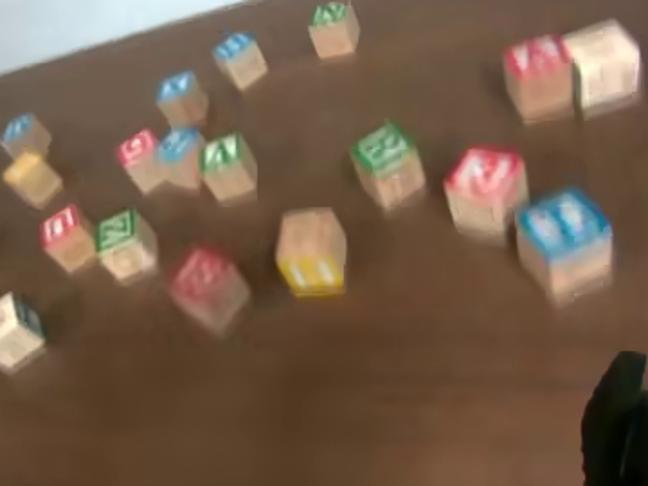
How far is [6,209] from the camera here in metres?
0.48

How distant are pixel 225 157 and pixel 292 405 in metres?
0.17

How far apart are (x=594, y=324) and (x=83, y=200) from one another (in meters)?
0.37

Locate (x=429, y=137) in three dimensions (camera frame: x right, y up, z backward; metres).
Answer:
(0.066, 0.068, -0.381)

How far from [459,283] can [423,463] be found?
0.09m

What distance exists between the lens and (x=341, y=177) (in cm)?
38.4

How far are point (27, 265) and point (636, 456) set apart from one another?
0.44 m

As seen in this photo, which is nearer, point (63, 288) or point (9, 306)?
point (9, 306)

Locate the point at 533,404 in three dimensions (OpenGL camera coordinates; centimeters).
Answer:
(8.9, -6.9, -26.7)

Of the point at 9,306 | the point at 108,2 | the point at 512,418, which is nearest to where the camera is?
the point at 512,418

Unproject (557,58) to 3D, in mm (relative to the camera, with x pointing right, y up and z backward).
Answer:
(131, 105, -344)

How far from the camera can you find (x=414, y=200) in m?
0.35

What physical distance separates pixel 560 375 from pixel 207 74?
0.38 meters

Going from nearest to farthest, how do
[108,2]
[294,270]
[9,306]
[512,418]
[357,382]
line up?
[512,418], [357,382], [294,270], [9,306], [108,2]

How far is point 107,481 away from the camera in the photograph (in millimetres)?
303

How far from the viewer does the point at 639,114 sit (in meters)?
0.34

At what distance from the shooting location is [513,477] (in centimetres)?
25.3

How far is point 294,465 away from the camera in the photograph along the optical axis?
28.1cm

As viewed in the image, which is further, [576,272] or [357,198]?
[357,198]

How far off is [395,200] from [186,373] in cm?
15.8

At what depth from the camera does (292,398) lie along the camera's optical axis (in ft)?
0.99

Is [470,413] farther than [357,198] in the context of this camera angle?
No

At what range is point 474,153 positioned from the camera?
319mm
